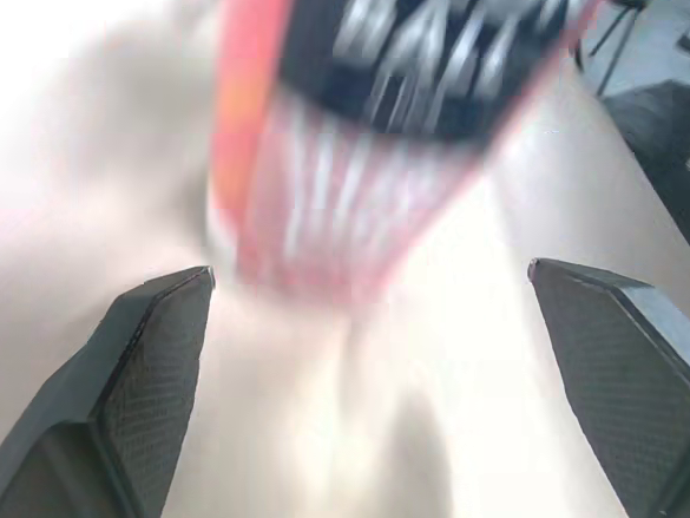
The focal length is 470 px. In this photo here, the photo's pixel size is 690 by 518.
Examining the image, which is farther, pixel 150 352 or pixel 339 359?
pixel 339 359

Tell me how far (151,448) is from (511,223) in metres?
0.14

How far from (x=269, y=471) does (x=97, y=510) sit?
0.05 meters

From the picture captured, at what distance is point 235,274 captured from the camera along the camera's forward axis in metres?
0.13

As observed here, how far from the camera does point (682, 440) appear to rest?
61mm

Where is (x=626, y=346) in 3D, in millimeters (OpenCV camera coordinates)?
(43, 13, 71)

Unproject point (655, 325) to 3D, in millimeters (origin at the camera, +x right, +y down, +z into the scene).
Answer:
(44, 9, 66)

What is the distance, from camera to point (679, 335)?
6.5 centimetres

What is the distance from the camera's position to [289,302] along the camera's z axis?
127 millimetres

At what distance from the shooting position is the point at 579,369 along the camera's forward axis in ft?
0.28

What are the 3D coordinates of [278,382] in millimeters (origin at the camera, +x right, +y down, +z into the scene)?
(-16, 31, 114)

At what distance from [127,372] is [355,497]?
64 mm

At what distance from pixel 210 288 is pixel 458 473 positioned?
0.07 meters

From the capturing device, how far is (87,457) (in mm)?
56

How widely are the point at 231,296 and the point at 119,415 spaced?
66mm

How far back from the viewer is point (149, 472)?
0.07 metres

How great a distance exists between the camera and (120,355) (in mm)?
62

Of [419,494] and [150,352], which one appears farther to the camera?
[419,494]

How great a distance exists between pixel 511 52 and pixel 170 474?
87 mm

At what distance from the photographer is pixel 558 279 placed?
9.3cm
